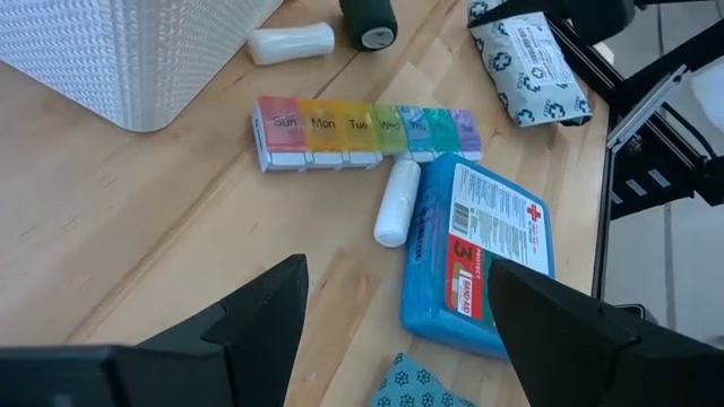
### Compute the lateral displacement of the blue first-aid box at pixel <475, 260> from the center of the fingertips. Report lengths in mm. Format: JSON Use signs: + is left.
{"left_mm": -76}

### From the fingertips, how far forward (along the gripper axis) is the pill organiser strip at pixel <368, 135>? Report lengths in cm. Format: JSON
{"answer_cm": 21.8}

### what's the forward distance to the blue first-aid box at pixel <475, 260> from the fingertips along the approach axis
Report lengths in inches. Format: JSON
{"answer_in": 6.3}

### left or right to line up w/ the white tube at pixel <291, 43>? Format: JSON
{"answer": "left"}

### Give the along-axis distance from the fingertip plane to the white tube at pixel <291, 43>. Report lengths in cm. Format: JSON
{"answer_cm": 24.4}

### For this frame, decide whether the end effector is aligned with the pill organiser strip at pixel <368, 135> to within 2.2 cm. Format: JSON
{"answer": true}

